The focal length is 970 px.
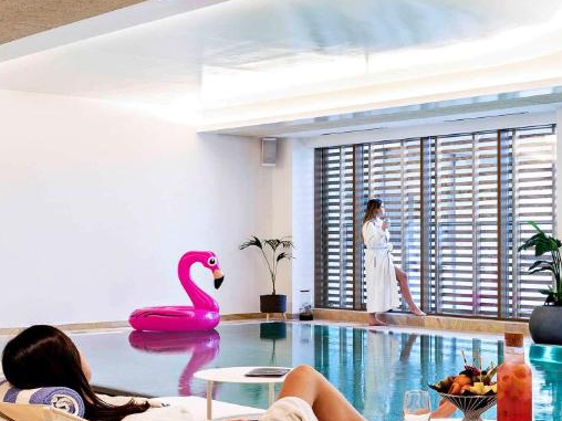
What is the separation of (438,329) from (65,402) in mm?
10791

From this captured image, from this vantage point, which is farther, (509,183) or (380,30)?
(509,183)

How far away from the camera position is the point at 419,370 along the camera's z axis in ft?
27.9

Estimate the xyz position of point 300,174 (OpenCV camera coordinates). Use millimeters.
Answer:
(316, -579, 15675)

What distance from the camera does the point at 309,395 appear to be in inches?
140

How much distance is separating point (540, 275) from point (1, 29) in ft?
25.6

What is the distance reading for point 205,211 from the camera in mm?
15084

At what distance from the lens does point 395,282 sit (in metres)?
13.6

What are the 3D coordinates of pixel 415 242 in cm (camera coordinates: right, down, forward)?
(199, 47, 1430)

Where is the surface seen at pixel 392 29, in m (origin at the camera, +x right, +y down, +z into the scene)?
(1.13, -1.83, 9.98)

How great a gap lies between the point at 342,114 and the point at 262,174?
336 cm

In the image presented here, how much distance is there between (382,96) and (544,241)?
2.82m

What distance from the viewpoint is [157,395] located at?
727 centimetres

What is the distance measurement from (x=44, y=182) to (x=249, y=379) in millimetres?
9283

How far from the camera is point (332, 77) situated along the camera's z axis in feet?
42.0

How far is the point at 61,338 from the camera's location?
319 centimetres

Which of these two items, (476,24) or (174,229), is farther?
(174,229)

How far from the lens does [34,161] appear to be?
13.4 metres

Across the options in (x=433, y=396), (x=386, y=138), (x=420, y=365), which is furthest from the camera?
(x=386, y=138)

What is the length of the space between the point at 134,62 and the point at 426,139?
478 centimetres

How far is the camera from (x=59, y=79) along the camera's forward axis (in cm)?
1235

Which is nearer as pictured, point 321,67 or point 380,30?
point 380,30

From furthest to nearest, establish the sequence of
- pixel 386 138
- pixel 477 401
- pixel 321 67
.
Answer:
pixel 386 138 → pixel 321 67 → pixel 477 401
